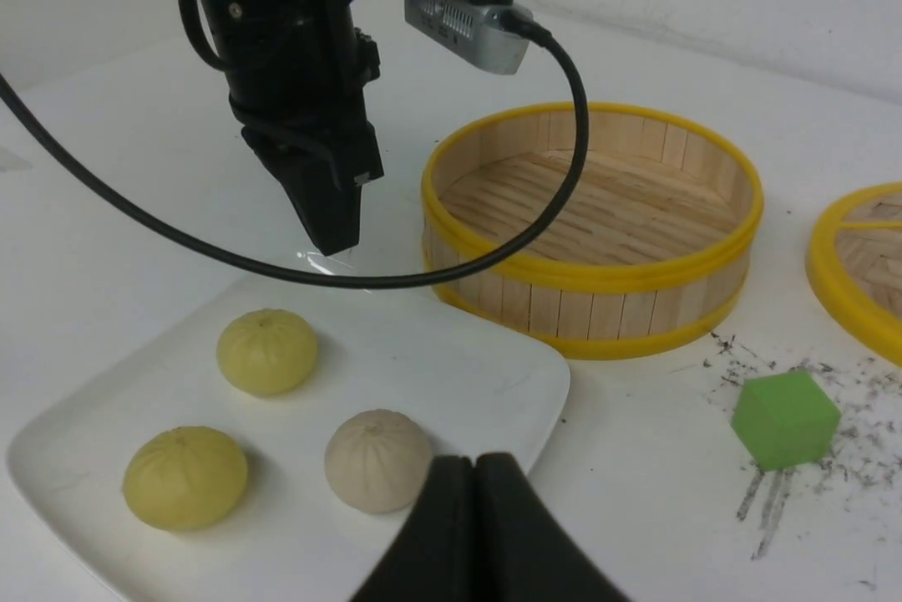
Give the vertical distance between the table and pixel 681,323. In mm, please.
Approx. 18 mm.
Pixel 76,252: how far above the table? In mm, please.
Approx. 0 mm.
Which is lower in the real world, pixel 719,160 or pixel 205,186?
Pixel 205,186.
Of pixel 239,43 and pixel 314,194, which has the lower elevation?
Pixel 314,194.
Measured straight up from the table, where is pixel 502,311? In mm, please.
Approx. 23 mm.
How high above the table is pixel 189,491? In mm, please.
Approx. 34 mm.
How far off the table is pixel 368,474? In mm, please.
Approx. 35 mm.
